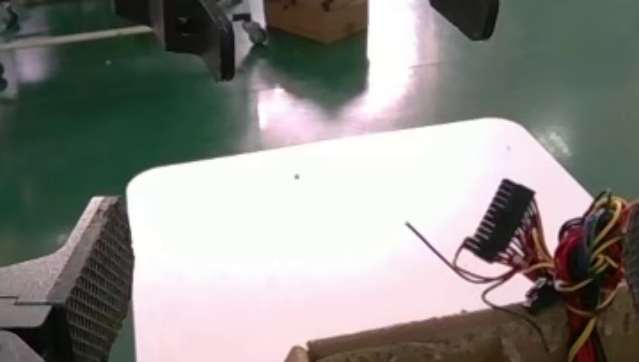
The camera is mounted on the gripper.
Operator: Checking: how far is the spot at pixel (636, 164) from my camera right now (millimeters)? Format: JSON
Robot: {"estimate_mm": 2373}
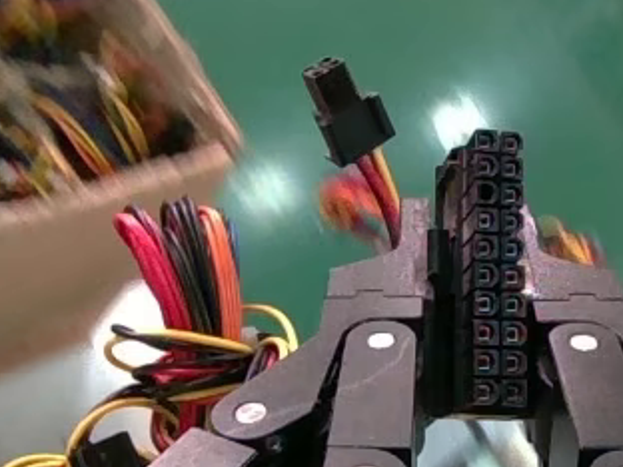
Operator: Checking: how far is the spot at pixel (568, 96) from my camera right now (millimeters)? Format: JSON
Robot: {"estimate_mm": 3023}
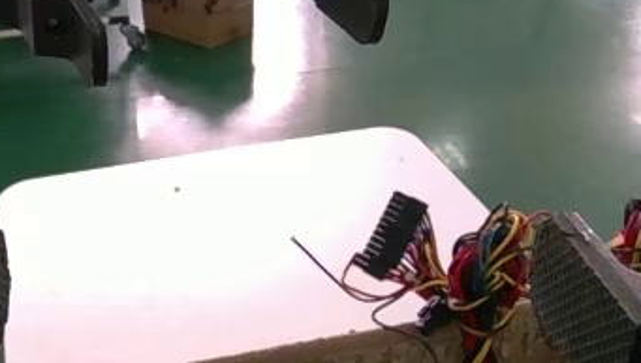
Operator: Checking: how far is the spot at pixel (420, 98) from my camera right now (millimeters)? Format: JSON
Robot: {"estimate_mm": 2856}
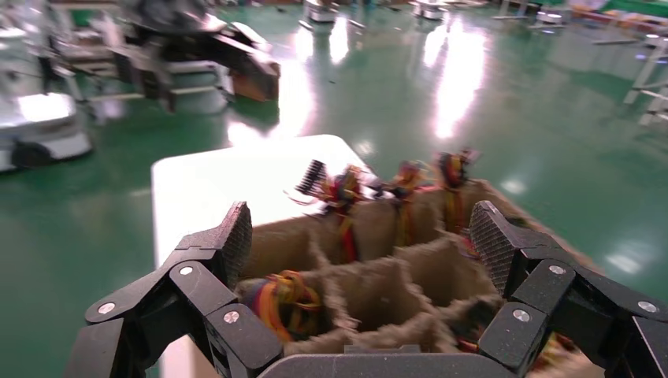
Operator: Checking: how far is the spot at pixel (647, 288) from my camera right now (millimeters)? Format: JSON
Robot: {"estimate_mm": 1763}
